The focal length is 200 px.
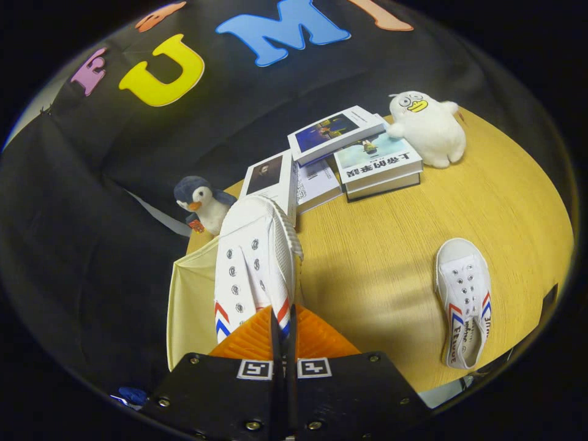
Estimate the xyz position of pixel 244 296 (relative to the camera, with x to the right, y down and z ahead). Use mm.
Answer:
(-36, 65, 136)

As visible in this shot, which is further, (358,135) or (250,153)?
(250,153)

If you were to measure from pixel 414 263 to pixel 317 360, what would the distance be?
0.296 metres

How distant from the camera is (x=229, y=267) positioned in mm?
155

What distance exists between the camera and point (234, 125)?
0.644m

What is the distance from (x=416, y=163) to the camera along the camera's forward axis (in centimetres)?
31.7

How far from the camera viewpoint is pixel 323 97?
0.564 m

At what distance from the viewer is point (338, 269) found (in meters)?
0.358

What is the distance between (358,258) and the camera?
1.150ft

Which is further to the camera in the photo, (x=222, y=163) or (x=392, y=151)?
(x=222, y=163)

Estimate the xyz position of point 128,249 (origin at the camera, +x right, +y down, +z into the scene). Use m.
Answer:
(-0.798, 0.152, 0.719)

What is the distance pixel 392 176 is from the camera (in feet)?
1.147

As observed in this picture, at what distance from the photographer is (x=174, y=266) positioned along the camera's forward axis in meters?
0.356

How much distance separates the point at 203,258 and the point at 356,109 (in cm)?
58.3

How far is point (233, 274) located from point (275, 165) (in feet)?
1.498

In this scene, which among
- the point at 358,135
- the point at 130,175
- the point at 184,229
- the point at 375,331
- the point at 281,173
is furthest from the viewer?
the point at 184,229

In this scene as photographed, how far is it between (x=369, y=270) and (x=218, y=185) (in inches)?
30.74

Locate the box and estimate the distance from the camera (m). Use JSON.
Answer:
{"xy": [189, 306], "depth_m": 0.331}
